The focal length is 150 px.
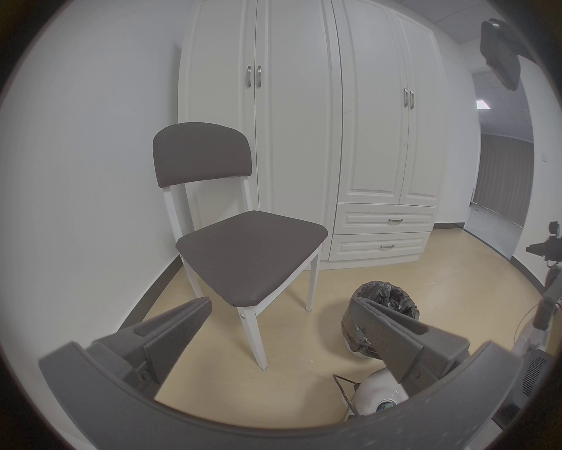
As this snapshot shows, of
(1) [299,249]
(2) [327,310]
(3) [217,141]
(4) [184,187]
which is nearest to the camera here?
(1) [299,249]

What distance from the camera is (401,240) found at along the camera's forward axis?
0.845m

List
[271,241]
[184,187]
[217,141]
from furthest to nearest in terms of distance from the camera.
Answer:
[184,187] > [217,141] > [271,241]

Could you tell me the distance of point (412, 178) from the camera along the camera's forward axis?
680mm

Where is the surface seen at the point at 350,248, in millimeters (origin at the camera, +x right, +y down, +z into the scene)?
(423, 139, 867)

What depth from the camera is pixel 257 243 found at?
0.403 metres

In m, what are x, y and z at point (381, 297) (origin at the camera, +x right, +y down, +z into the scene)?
(0.390, 0.277, 0.487)

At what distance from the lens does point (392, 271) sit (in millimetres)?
871

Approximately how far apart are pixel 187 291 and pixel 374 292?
3.100 ft

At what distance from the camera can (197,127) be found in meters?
0.418

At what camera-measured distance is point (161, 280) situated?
0.727 metres

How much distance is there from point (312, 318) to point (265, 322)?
0.217m

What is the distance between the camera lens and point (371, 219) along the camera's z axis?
78.6 cm

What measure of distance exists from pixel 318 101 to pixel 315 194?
44.2cm

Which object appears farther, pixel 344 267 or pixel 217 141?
pixel 344 267

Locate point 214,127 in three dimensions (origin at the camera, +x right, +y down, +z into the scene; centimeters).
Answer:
(-24.3, -35.7, 46.7)

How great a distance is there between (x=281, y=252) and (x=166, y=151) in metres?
0.443

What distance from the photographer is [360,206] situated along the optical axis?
29.75 inches

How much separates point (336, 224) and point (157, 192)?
1.039 metres

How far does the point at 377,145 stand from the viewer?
624 millimetres

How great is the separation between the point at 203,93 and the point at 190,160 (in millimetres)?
439

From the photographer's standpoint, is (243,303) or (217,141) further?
(217,141)

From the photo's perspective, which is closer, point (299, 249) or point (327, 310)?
point (299, 249)
